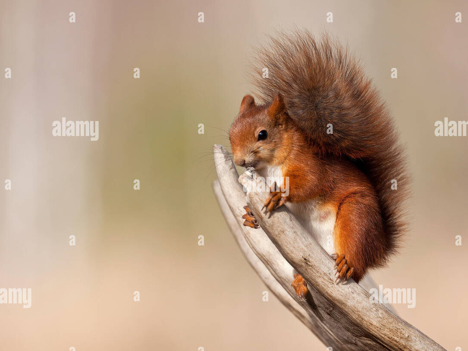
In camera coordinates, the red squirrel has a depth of 48.7cm.
